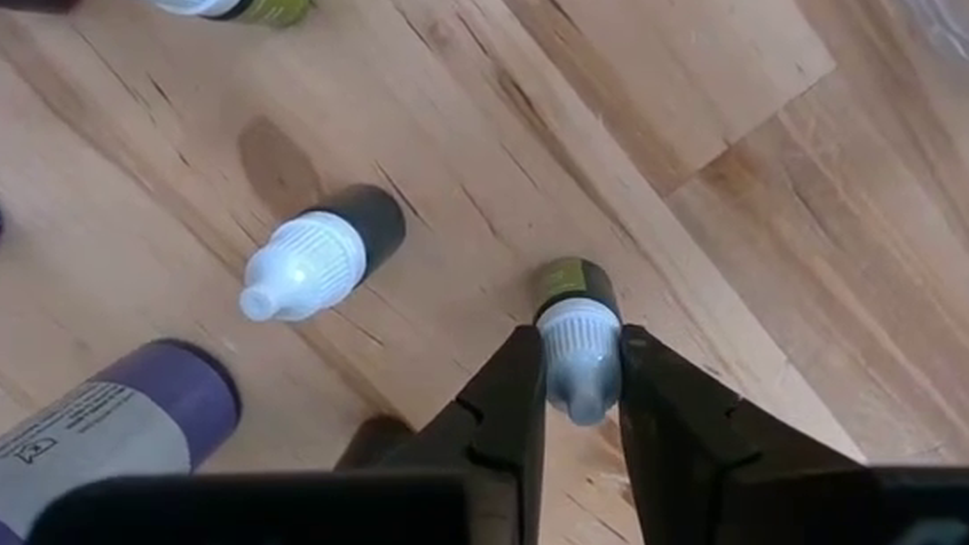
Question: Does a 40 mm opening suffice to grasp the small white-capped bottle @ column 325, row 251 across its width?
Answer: Yes

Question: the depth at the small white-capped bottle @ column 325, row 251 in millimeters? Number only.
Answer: 104

